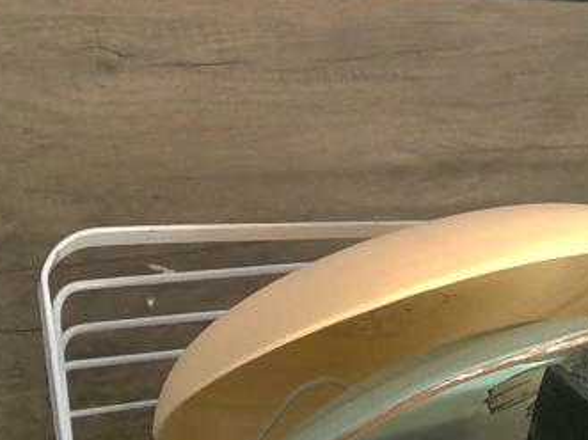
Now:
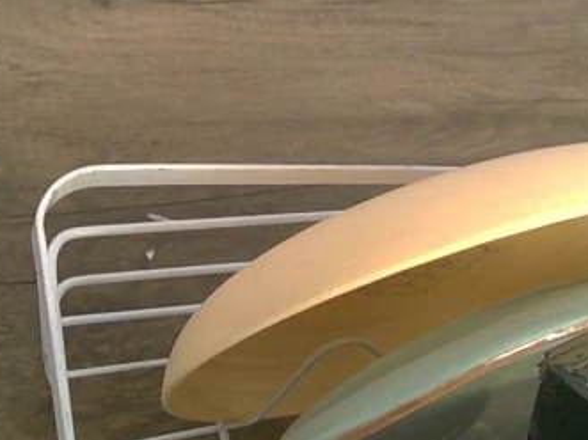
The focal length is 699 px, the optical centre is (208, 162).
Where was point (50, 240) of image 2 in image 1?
[55, 293]
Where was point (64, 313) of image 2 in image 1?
[70, 357]
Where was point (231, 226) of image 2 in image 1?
[226, 274]
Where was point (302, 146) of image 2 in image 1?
[294, 198]
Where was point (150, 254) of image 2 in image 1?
[150, 302]
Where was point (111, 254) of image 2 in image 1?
[114, 302]
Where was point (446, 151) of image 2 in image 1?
[432, 199]
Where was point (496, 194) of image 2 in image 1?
[421, 256]
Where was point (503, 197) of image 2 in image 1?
[426, 259]
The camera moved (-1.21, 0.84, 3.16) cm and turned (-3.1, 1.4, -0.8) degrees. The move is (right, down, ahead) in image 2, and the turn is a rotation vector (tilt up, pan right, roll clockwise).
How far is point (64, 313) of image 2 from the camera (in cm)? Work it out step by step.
In image 1: (70, 357)
Lens distortion: small
Without the rotation = (70, 357) rotated by (3.1, -1.4, 0.8) degrees = (52, 316)
Shift in x = 52 - 64 = -12 px
Pixels from centre = 52 - 208 = -156 px
Depth = (focal length * move right - pixels from centre * move ahead) / shift = (699 * (-1.21) - (-156) * 3.16) / (-12) = (-845.79 - (-492.96)) / (-12) = -352.83 / (-12) = 29.4 cm
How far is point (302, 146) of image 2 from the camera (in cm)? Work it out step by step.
In image 1: (294, 198)
Lens distortion: small
Without the rotation = (294, 198) rotated by (3.1, -1.4, 0.8) degrees = (276, 161)
Shift in x = 276 - 302 = -26 px
Pixels from centre = 276 - 208 = 68 px
Depth = (focal length * move right - pixels from centre * move ahead) / shift = (699 * (-1.21) - 68 * 3.16) / (-26) = (-845.79 - 214.88) / (-26) = -1060.67 / (-26) = 40.8 cm
